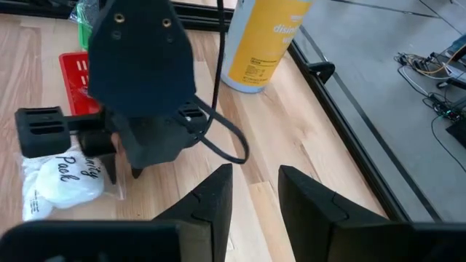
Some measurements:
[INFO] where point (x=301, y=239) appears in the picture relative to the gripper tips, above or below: below
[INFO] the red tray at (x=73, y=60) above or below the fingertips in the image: above
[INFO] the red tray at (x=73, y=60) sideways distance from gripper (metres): left 0.231
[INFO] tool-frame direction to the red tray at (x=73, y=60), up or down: up
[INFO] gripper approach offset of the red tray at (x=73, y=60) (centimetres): 24.2
